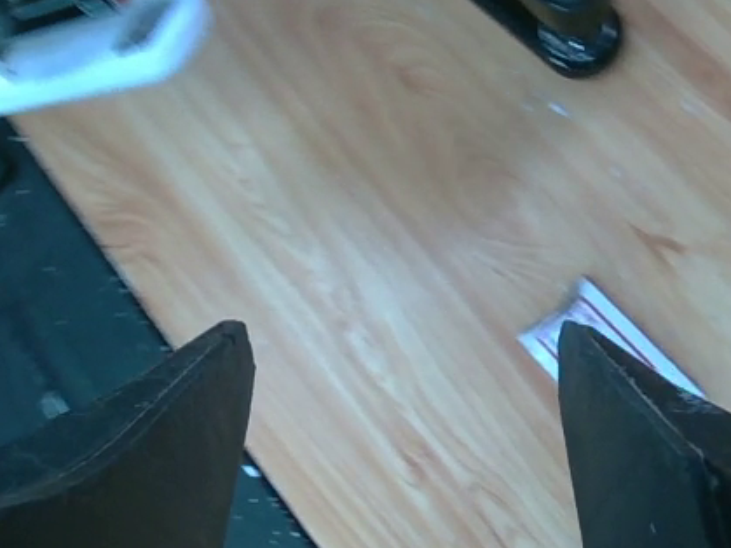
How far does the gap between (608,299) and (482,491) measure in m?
0.099

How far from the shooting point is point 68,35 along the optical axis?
0.621ft

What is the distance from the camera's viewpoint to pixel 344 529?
0.343 m

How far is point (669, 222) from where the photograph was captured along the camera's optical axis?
1.014 ft

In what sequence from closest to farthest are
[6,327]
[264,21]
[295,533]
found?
[295,533]
[264,21]
[6,327]

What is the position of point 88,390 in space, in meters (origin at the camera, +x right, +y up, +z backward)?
(-0.138, -0.058, -0.384)

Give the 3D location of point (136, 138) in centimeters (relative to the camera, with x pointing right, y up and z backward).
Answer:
(-11.8, 7.0, -39.1)

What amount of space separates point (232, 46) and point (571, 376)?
29.8cm

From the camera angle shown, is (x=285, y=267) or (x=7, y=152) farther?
(x=7, y=152)

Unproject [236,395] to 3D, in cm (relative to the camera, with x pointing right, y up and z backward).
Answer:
(-2.3, -2.2, -13.8)

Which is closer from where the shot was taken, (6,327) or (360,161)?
(360,161)

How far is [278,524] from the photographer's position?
13.83 inches

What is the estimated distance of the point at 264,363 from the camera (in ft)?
1.183

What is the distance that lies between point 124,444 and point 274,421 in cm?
27.4

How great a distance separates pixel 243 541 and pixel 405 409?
0.100 m

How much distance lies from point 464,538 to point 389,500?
3.7 cm

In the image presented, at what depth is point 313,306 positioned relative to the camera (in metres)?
0.355

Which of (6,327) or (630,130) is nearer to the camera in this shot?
(630,130)

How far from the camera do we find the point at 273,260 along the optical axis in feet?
1.192

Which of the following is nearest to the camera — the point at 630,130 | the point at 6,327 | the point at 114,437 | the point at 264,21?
the point at 114,437

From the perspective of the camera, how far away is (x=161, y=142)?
387 mm

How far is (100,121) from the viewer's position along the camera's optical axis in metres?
0.399

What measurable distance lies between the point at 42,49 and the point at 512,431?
0.763 feet
